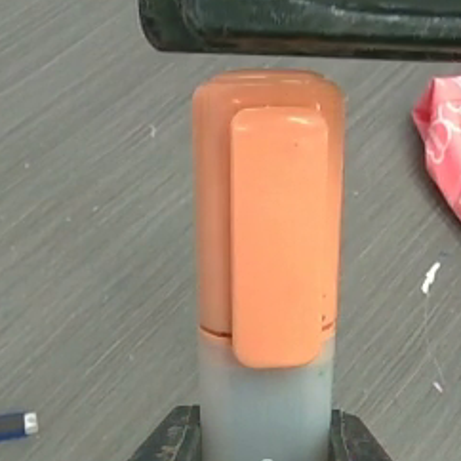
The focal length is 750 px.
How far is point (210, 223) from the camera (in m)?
0.12
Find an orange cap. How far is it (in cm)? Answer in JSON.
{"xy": [265, 126], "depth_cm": 10.8}
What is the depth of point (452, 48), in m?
0.09
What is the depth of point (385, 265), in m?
0.57
